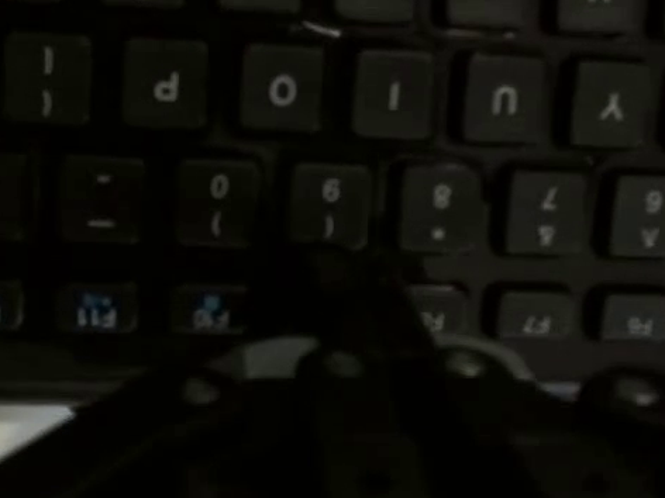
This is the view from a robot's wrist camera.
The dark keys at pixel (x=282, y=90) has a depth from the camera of 0.168 m.
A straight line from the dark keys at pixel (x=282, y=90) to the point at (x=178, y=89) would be 0.017 m long.
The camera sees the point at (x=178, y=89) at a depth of 0.163 m.
